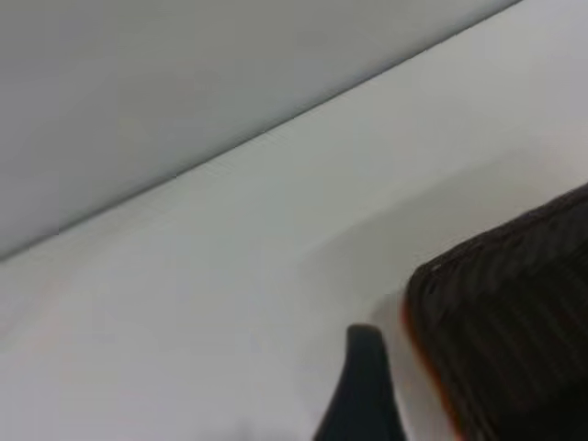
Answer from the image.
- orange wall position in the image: not found
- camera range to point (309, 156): 26.1 inches
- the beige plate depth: beige plate not visible
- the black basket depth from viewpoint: 20.6 inches
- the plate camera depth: can't see any plate
